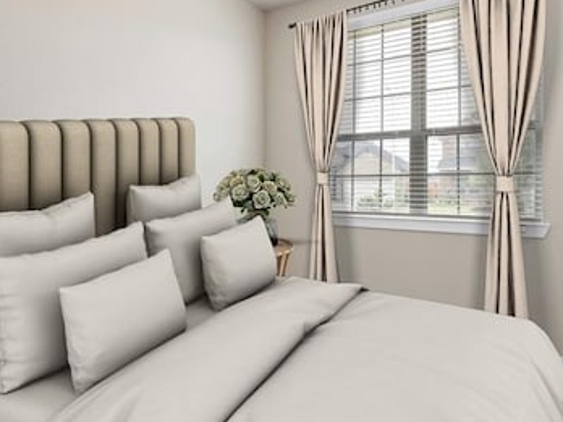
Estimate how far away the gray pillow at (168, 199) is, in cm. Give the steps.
Opposite edges: (126, 206), (201, 193)
Physical span ≈ 40.1 cm
Apparent span = sqrt((201 - 126)^2 + (206 - 193)^2) = 76 px
Focal length ≈ 430 px
Distance from the camera = focal length * physical span / apparent span = 430 * 40.1 / 76 = 226.9 cm
